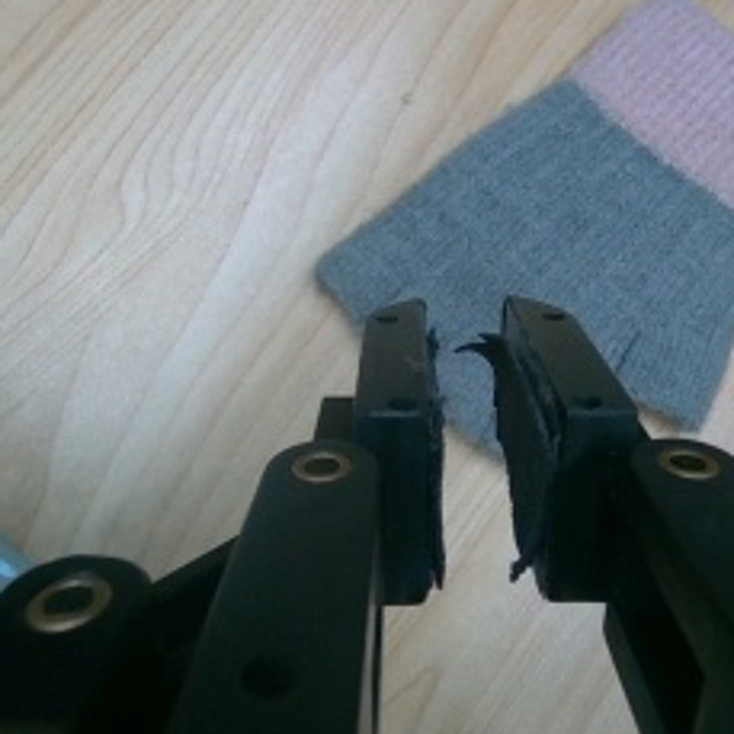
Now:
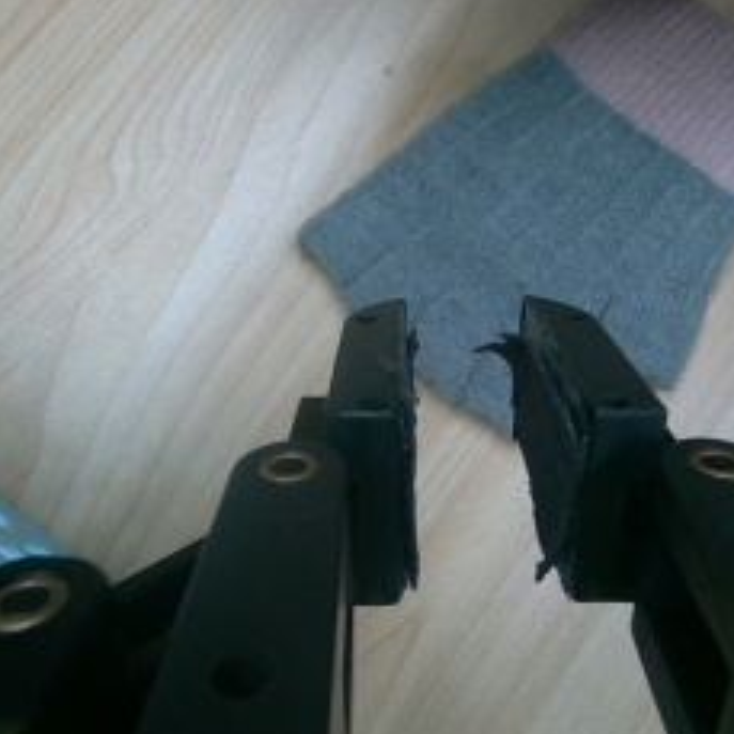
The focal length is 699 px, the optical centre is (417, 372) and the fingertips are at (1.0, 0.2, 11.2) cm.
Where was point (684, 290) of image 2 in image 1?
[710, 327]
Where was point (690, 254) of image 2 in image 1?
[716, 291]
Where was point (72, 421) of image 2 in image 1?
[80, 461]
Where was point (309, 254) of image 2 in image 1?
[325, 289]
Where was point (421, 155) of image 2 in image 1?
[441, 187]
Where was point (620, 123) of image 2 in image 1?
[644, 155]
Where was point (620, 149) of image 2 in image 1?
[644, 181]
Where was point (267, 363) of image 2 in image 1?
[282, 402]
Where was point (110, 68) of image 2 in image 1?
[121, 94]
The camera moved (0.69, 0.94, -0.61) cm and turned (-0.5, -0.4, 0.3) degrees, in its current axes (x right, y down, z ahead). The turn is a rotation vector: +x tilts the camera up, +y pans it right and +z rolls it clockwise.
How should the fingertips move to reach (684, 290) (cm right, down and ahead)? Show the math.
In image 1: (710, 327)
Lens distortion: small
Corrected for the turn = (710, 327) rotated by (0.5, 0.4, -0.3) degrees = (716, 319)
Disparity in x = 716 - 684 = 32 px
Pixels from centre = 716 - 417 = 299 px
Depth = (focal length * move right - pixels from centre * move ahead) / disparity = (699 * 0.69 - 299 * (-0.61)) / 32 = (482.31 - (-182.39)) / 32 = 664.7 / 32 = 20.8 cm
Right of the camera = (x - centre x) * depth / focal length = (684 - 417) * 20.8 / 699 = 7.9 cm
Down from the camera = (y - centre y) * depth / focal length = (290 - 372) * 20.8 / 699 = -2.4 cm
From the fingertips = (right, down, depth) - fingertips = (7.9, -2.4, 20.8) - (1.0, 0.2, 11.2) = (6.9, -2.6, 9.6) cm
Would closing now pinch that exact spot? no
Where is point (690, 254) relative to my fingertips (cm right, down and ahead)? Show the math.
In image 1: (716, 291)
Lens distortion: small
Corrected for the turn = (716, 291) rotated by (0.5, 0.4, -0.3) degrees = (722, 283)
Disparity in x = 722 - 690 = 32 px
Pixels from centre = 722 - 417 = 305 px
Depth = (focal length * move right - pixels from centre * move ahead) / disparity = (699 * 0.69 - 305 * (-0.61)) / 32 = (482.31 - (-186.05)) / 32 = 668.36 / 32 = 20.9 cm
Right of the camera = (x - centre x) * depth / focal length = (690 - 417) * 20.9 / 699 = 8.2 cm
Down from the camera = (y - centre y) * depth / focal length = (254 - 372) * 20.9 / 699 = -3.5 cm
From the fingertips = (right, down, depth) - fingertips = (8.2, -3.5, 20.9) - (1.0, 0.2, 11.2) = (7.2, -3.7, 9.7) cm
Would closing now pinch that exact spot? no
